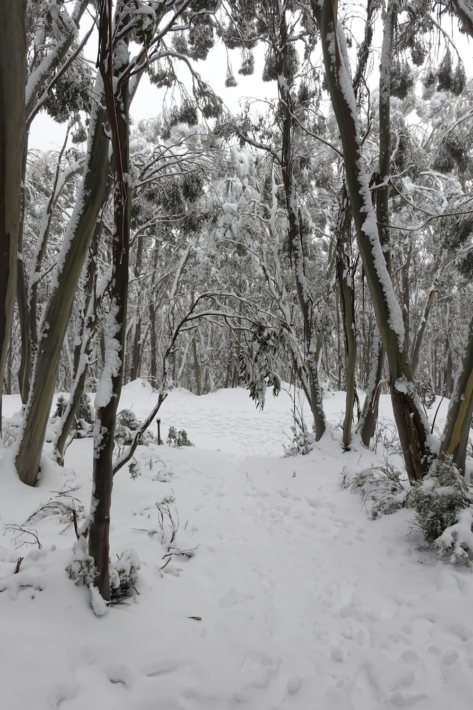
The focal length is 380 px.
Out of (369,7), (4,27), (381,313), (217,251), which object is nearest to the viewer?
(4,27)

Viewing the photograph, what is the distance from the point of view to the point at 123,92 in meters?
1.76

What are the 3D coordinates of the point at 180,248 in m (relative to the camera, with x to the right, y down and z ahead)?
(-2.02, -3.82, 13.64)

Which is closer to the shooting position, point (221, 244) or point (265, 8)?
point (265, 8)

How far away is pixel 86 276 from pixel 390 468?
400 cm

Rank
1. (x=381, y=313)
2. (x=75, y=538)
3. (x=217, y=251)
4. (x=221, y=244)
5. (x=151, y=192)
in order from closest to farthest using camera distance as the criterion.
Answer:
(x=75, y=538) < (x=381, y=313) < (x=151, y=192) < (x=221, y=244) < (x=217, y=251)

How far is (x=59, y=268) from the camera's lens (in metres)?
3.21

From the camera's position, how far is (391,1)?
4.07 m

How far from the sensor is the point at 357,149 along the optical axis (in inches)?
127

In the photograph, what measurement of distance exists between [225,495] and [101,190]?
132 inches

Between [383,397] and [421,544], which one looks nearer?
[421,544]

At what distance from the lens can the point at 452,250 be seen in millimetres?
6898

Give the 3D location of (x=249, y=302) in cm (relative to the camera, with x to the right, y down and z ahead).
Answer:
(8, -33, 237)

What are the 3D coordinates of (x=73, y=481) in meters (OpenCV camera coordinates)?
(-1.61, 1.25, 3.75)

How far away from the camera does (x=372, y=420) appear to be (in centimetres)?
507

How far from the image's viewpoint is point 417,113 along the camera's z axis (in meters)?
13.4

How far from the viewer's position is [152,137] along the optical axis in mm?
14812

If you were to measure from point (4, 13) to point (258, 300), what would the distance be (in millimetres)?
12873

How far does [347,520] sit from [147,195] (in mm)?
5249

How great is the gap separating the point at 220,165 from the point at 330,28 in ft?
11.2

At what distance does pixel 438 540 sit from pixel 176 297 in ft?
31.2

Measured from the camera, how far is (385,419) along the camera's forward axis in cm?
856

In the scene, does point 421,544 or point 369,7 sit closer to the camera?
point 421,544
